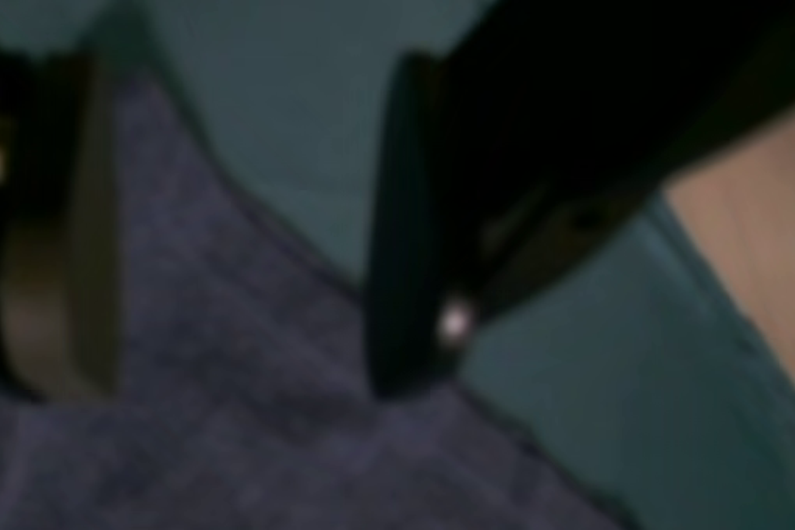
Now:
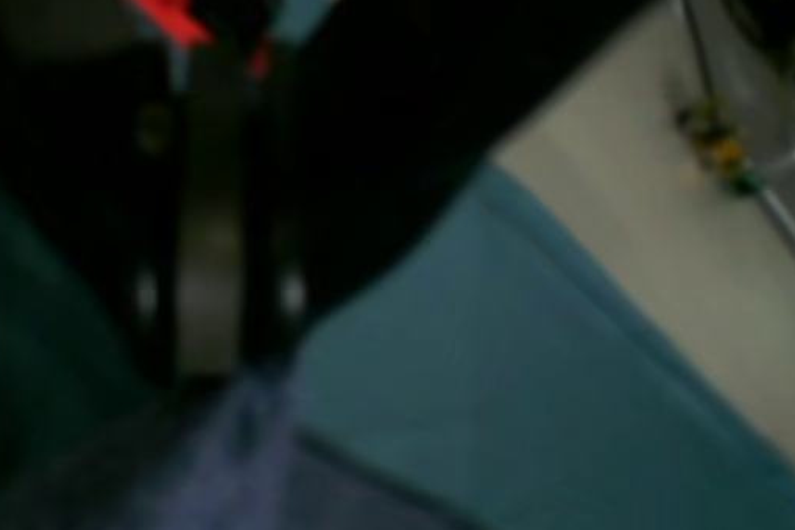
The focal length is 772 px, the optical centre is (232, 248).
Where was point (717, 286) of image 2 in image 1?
[756, 165]
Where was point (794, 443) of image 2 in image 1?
[780, 331]
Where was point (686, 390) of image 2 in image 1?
[665, 252]
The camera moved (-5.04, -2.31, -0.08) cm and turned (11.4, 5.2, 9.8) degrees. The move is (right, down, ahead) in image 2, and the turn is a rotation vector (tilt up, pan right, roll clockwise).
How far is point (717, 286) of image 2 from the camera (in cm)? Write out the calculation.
Same point in image 1: (756, 165)
Lens distortion: too large to triangulate
Depth ≈ 55.0 cm
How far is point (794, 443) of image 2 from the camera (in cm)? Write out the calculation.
Same point in image 1: (780, 331)
Lens distortion: too large to triangulate
Depth ≈ 51.5 cm
